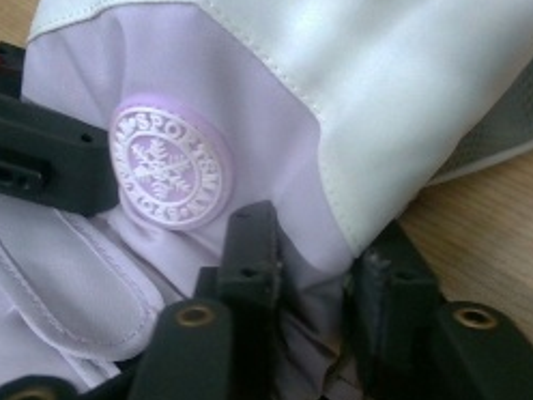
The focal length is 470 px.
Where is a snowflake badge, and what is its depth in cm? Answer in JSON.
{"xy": [168, 155], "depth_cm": 9.2}
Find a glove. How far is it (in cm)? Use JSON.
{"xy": [289, 87], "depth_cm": 8.4}
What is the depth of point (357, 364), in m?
0.084
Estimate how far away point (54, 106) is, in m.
0.100
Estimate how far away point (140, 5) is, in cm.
8.3
